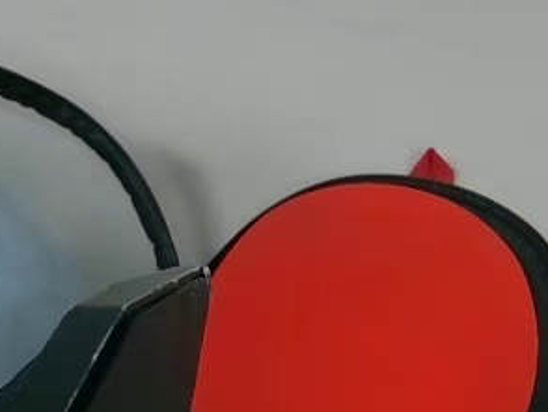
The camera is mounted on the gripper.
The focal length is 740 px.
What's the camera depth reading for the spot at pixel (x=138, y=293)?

86mm

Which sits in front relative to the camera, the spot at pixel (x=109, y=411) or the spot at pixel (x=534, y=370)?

the spot at pixel (x=109, y=411)

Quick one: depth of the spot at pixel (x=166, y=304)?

88mm

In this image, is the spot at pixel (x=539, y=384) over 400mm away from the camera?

nope

